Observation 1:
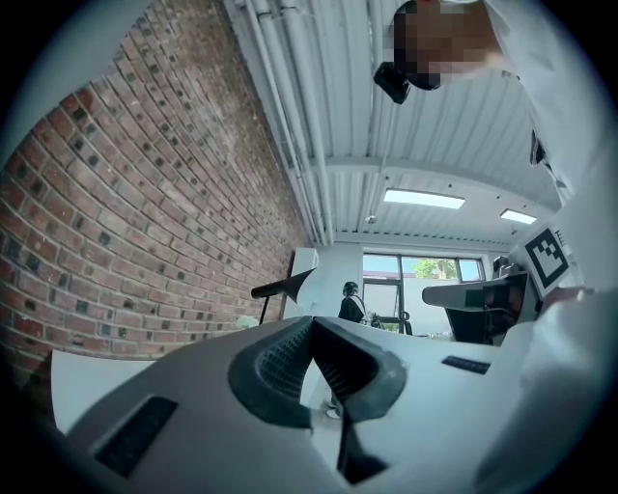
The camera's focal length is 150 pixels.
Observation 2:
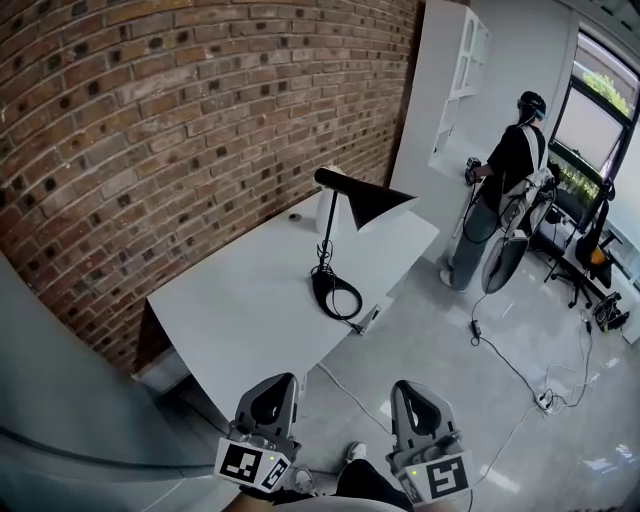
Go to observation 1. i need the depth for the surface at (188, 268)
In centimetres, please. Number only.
57

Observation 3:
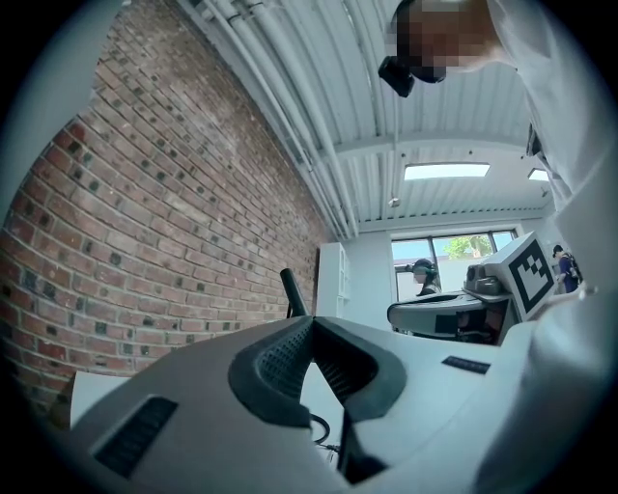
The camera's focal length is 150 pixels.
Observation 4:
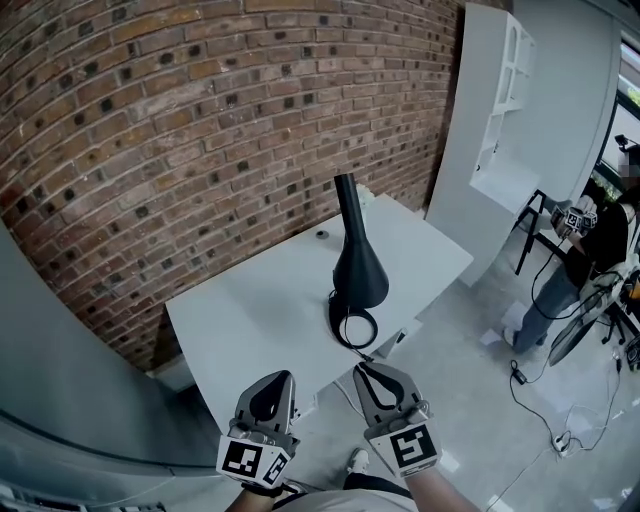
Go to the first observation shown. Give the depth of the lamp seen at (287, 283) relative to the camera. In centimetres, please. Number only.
44

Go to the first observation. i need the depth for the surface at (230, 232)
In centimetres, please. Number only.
84

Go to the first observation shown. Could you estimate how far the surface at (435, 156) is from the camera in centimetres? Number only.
134

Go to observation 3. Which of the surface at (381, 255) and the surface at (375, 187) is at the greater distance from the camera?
surface at (381, 255)

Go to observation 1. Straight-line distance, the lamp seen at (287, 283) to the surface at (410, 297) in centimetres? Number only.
348

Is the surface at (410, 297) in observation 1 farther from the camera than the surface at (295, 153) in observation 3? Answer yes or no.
yes

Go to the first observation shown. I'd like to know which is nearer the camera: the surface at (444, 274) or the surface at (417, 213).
surface at (417, 213)

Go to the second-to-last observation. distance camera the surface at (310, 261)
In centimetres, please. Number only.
171

